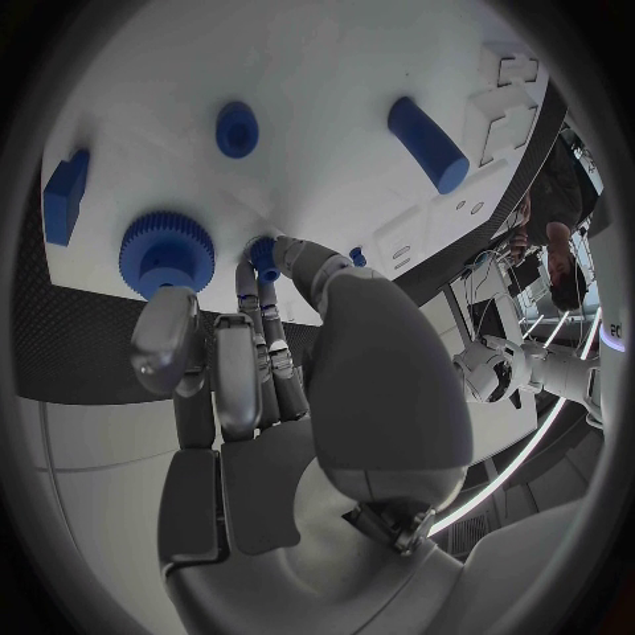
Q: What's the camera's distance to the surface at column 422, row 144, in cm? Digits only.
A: 5.1
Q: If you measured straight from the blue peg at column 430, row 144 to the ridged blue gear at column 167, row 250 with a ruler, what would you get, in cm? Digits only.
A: 13.0
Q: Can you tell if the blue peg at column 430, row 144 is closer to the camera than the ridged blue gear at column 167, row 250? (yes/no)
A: yes
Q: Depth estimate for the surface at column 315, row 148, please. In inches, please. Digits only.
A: 2.9
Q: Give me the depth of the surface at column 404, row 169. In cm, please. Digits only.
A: 10.1
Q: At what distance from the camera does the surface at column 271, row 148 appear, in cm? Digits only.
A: 6.8
